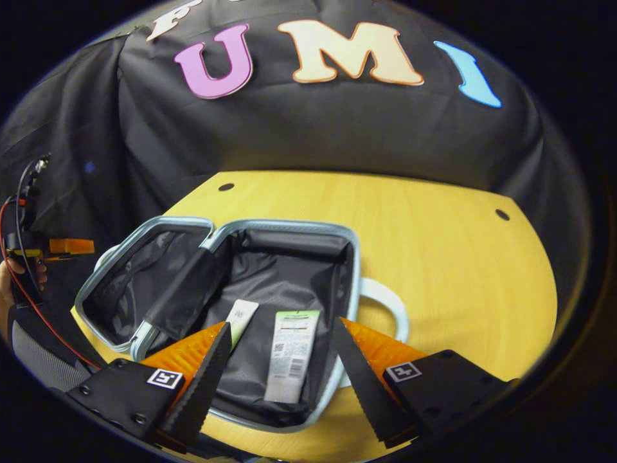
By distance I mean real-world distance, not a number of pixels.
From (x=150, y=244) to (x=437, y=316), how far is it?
57.5 cm

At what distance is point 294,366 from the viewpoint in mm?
196

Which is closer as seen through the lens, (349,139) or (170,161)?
(349,139)

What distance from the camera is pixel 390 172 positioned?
58.1cm

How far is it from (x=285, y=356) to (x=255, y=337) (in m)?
0.06

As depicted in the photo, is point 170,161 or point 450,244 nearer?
point 450,244

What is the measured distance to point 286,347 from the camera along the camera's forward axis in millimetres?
218

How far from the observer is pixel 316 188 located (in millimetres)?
564

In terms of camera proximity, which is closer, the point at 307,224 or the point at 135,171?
the point at 307,224

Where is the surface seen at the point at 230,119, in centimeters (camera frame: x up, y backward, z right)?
(39.2, -50.6, -22.2)

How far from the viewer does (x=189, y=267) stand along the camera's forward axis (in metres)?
0.25

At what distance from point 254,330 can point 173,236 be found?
0.29 metres

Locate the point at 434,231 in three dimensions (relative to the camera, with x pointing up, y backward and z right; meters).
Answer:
(0.001, -0.407, 0.288)

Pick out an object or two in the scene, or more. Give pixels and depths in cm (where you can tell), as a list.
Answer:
- red cable (26, 295)
- white loop handle (391, 303): 23.4 cm
- white tube (241, 316): 25.9 cm
- yellow wooden tabletop (446, 257): 34.5 cm
- suitcase (227, 283): 31.2 cm

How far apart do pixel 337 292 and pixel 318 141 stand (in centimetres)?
46.8

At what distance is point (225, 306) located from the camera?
277 millimetres

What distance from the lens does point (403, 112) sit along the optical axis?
432 millimetres

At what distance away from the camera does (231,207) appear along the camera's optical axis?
0.52 metres
